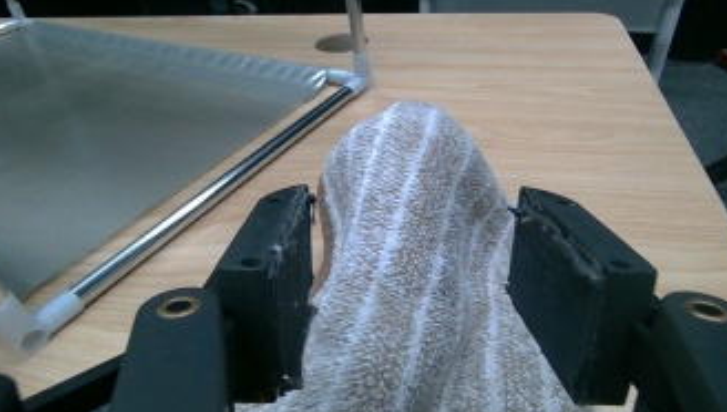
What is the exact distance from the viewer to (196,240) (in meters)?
0.238

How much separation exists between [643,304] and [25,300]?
0.244 meters

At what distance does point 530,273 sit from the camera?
0.313ft

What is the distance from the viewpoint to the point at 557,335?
0.085 m

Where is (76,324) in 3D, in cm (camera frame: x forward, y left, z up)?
(20.3, 12.0, -5.0)

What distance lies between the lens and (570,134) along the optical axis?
11.26 inches

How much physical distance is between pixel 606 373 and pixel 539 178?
19.1 centimetres

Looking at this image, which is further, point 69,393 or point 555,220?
point 555,220

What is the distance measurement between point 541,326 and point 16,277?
0.241m

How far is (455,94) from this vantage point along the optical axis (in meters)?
0.342

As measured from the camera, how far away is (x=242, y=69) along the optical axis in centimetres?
40.7

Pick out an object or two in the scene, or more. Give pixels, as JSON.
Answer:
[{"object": "slipper", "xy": [426, 275]}]

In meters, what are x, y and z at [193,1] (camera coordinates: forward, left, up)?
(1.485, 0.519, 0.630)

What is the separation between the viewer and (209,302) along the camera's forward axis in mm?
70

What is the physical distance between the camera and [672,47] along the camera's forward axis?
1720 millimetres

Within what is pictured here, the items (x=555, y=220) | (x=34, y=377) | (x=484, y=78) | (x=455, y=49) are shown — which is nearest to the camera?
(x=555, y=220)

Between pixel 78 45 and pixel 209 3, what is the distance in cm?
116.1

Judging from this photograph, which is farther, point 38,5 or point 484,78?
point 38,5
